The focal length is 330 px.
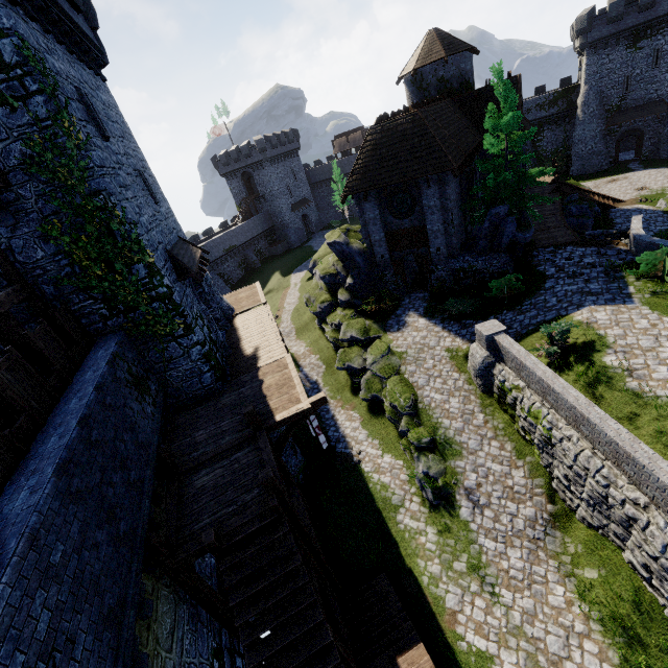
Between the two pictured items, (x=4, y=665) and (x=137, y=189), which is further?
(x=137, y=189)

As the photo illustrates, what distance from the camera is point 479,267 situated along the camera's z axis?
20.3 metres

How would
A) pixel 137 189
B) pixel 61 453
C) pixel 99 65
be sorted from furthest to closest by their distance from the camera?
1. pixel 99 65
2. pixel 137 189
3. pixel 61 453

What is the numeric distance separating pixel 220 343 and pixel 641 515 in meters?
16.5

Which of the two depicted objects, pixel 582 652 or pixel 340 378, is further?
pixel 340 378

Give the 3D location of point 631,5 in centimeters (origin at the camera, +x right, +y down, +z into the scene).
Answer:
(3145, -3464, 3525)

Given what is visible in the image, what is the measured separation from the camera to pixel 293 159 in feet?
191

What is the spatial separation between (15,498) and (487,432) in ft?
49.1

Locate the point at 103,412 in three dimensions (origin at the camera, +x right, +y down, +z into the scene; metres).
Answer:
(-5.80, 1.99, 8.41)

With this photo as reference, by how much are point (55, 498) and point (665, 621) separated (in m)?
14.1

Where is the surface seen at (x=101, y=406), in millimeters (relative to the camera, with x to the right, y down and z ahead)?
(-5878, 1836, 8453)

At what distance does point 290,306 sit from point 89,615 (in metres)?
30.7

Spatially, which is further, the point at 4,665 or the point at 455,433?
the point at 455,433

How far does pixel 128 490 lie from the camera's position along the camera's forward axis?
791 centimetres

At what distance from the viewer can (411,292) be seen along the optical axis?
23672mm

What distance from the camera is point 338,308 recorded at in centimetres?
2458

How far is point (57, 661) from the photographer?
4.51 metres

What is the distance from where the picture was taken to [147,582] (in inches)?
308

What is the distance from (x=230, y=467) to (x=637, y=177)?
4957 cm

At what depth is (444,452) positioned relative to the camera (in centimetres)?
1435

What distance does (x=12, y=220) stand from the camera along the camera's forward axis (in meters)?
10.0

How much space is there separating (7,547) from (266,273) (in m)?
47.0

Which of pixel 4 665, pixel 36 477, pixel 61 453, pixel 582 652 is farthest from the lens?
pixel 582 652
